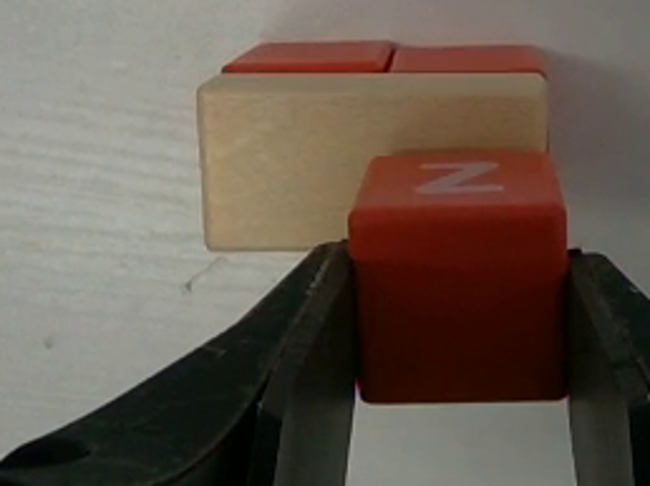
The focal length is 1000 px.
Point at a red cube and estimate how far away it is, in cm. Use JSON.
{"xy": [459, 275], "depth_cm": 13.5}
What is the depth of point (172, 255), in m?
0.217
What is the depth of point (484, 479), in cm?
22.9
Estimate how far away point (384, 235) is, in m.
0.134
